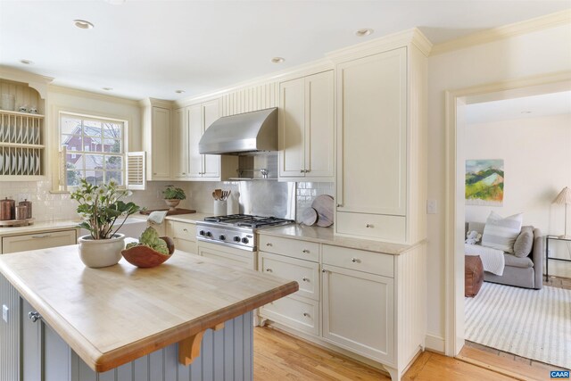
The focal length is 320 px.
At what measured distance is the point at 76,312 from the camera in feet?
3.74

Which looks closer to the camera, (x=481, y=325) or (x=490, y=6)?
(x=490, y=6)

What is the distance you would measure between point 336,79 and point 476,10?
1.03 meters

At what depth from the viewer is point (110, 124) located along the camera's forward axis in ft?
14.3

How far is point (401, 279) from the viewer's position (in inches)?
88.3

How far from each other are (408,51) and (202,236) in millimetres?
2650

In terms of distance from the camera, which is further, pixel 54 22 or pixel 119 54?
pixel 119 54

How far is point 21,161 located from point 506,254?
614 centimetres

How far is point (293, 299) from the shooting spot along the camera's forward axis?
9.16ft

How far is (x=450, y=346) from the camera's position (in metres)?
2.56

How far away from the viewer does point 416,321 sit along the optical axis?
2506mm

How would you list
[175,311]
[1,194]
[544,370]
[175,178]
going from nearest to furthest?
[175,311]
[544,370]
[1,194]
[175,178]

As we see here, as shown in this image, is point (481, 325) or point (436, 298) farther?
point (481, 325)

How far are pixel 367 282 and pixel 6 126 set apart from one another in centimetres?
385

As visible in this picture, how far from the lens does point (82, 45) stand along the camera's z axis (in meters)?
2.61

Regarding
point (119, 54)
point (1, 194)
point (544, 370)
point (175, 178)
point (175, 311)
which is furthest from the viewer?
point (175, 178)

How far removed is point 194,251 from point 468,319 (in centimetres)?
302

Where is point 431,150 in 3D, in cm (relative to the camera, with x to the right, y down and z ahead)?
(120, -33, 262)

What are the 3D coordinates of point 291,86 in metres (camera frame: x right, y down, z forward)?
(0.06, -1.03, 3.18)

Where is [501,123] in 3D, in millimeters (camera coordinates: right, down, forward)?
(3674, -1136, 5434)

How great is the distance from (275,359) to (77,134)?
3603 millimetres

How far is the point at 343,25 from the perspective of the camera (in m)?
2.24

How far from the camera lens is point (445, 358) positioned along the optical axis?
8.32 feet
